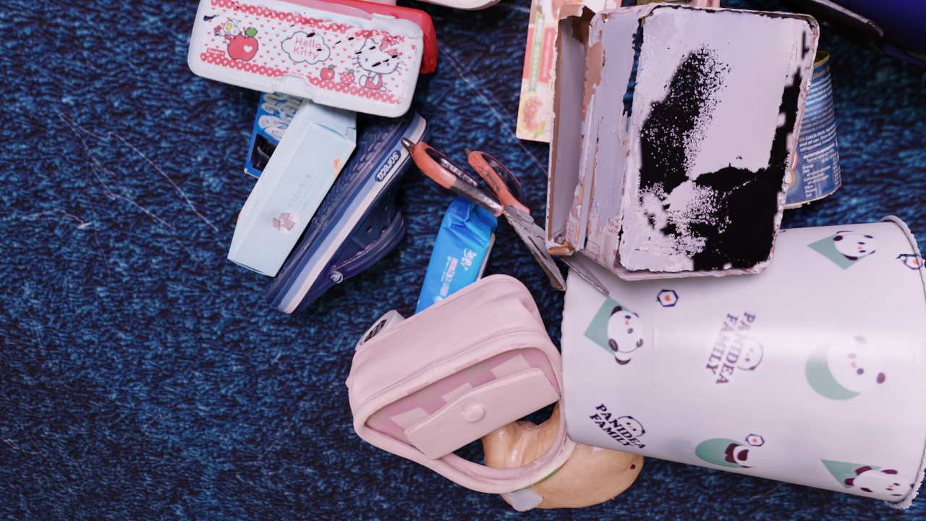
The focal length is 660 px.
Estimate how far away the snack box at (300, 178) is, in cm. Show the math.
Opposite edges: (337, 108), (247, 268)
Physical span parallel to the image plane ≈ 17.4 cm
Span in pixels = √((337 − 247)² + (268 − 108)²) = 184 px
Depth = focal length × physical span ÷ span in pixels = 660 × 17.4 ÷ 184 = 62.4 cm
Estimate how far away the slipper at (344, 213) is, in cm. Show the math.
Opposite edges: (411, 109), (292, 313)
Physical span parallel to the image plane ≈ 23.3 cm
Span in pixels = √((411 − 292)² + (313 − 109)²) = 236 px
Depth = focal length × physical span ÷ span in pixels = 660 × 23.3 ÷ 236 = 65.2 cm
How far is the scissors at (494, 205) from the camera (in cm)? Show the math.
Opposite edges: (401, 140), (607, 292)
Physical span parallel to the image plane ≈ 21.8 cm
Span in pixels = √((607 − 401)² + (292 − 140)²) = 256 px
Depth = focal length × physical span ÷ span in pixels = 660 × 21.8 ÷ 256 = 56.2 cm
